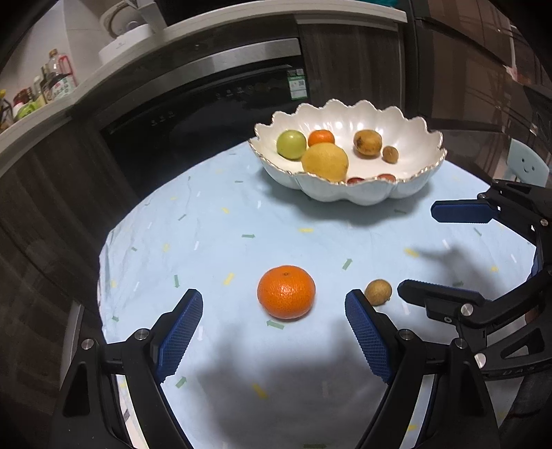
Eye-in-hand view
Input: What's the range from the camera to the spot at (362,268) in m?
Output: Estimated at 0.190 meters.
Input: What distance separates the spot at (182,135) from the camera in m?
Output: 0.496 meters.
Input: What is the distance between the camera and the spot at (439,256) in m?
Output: 0.173 meters or so.
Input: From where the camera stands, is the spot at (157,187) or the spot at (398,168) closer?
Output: Going with the spot at (398,168).
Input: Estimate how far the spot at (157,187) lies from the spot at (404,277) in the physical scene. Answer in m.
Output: Around 0.675 meters, point to point.
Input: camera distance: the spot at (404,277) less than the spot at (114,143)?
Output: Yes
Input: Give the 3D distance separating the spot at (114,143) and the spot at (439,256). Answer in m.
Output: About 0.749 meters apart.
